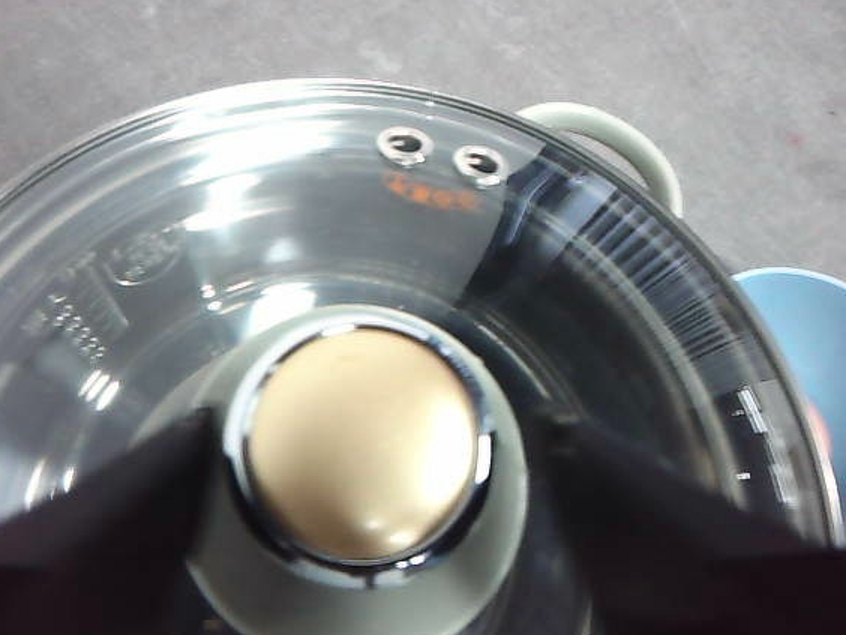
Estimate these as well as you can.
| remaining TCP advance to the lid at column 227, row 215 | 8.3 centimeters |
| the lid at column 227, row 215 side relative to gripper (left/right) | left |
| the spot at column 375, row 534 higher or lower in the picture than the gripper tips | lower |
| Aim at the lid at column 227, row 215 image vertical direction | up |
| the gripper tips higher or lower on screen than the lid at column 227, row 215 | lower |
